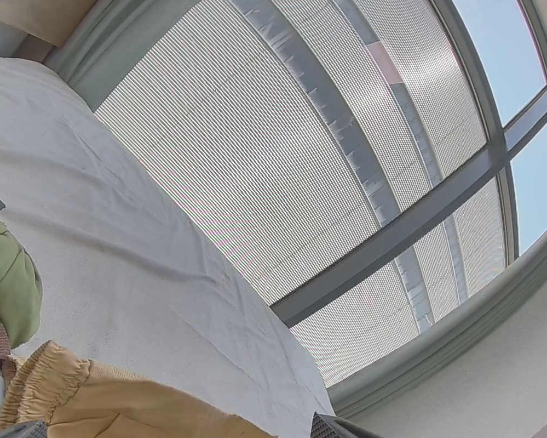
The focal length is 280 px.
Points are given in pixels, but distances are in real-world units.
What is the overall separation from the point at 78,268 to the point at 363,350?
1.831 m

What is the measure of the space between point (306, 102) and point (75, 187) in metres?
1.050

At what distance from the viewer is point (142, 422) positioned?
0.155 m

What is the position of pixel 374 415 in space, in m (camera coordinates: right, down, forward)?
(0.835, 1.343, 1.810)

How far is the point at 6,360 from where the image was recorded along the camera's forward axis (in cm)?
12.6

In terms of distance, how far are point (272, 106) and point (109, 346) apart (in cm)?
114.2

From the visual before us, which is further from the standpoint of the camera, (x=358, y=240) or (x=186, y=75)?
(x=358, y=240)

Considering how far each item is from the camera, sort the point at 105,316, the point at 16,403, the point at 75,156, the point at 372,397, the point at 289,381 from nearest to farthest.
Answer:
1. the point at 16,403
2. the point at 105,316
3. the point at 75,156
4. the point at 289,381
5. the point at 372,397

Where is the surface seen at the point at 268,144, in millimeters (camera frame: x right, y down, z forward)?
(-15, -319, 1256)

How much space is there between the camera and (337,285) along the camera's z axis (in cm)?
150.5

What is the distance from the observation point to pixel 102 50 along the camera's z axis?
829 mm

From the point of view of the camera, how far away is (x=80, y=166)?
51.4 centimetres

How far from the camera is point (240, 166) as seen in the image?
1.249 metres

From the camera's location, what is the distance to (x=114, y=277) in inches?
15.05

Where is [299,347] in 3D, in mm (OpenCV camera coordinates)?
(164, 650, 1418)

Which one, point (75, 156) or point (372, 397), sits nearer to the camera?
point (75, 156)

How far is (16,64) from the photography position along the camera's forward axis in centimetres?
54.7

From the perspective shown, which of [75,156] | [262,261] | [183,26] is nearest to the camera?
[75,156]

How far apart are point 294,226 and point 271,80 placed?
661mm

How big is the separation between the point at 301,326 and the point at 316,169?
83.2 centimetres

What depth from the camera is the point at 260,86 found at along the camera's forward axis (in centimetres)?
117.4

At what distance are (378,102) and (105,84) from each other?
3.820 ft

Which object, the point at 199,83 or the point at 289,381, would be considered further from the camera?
the point at 199,83
